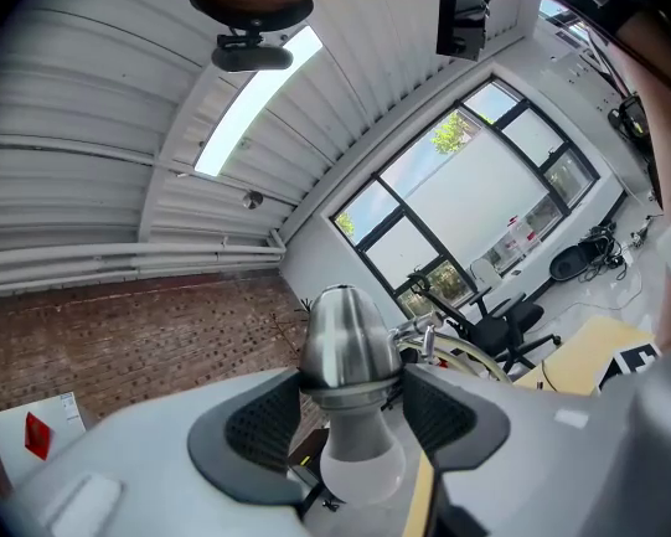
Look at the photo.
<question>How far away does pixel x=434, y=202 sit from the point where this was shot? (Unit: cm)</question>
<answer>220.3 cm</answer>
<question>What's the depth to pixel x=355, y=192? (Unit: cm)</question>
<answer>270.3 cm</answer>
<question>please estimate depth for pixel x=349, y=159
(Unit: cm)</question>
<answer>232.0 cm</answer>
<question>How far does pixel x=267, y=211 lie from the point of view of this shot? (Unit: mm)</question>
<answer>2438 mm</answer>
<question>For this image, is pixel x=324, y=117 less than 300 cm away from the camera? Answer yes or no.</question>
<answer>yes</answer>
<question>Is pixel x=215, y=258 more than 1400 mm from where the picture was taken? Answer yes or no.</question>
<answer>yes</answer>
